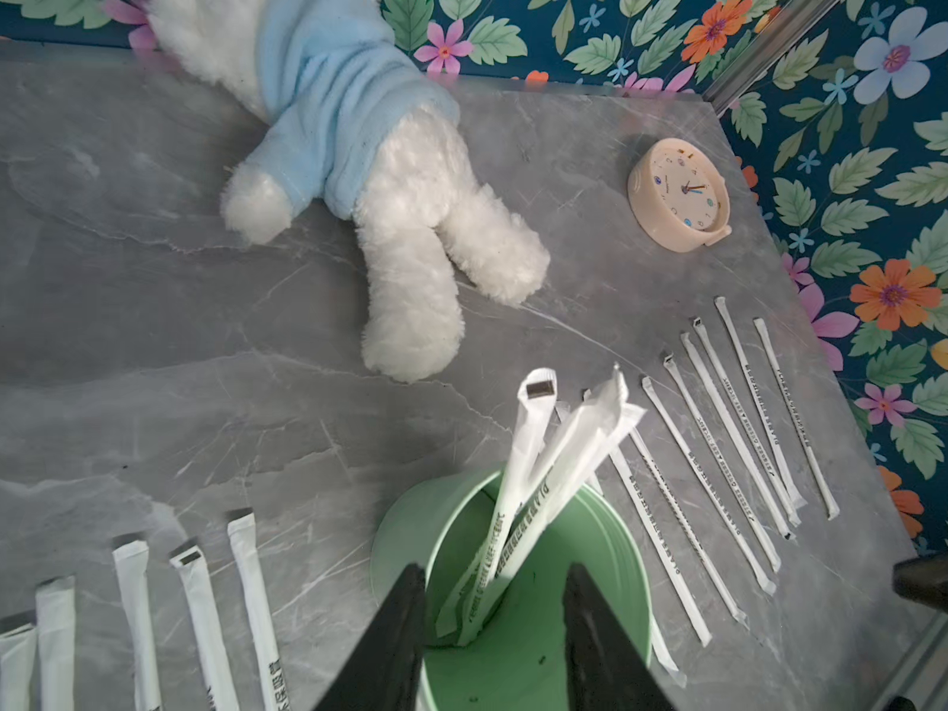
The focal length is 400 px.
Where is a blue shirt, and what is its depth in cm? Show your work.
Location: (338, 80)
Endpoints: (247, 162), (393, 36)
Span in pixels = sqrt((393 - 247)^2 + (162 - 36)^2) = 193 px
Actual span ≈ 12.2 cm
Depth = focal length * actual span / span in pixels = 400 * 12.2 / 193 = 25.3 cm
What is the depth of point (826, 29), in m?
0.535
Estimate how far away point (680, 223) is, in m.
0.440
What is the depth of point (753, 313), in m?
0.507
